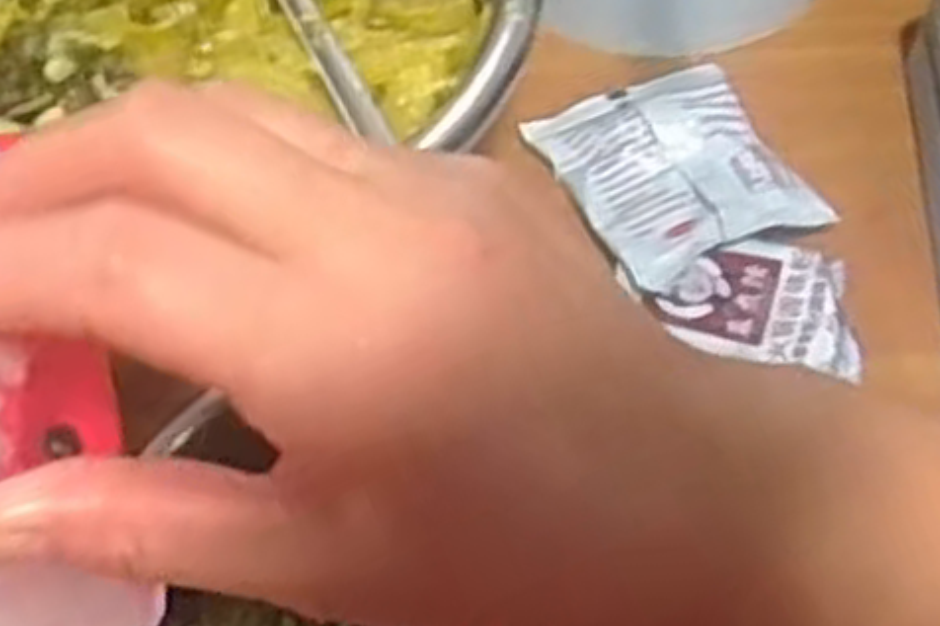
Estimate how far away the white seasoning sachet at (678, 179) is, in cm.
54.7
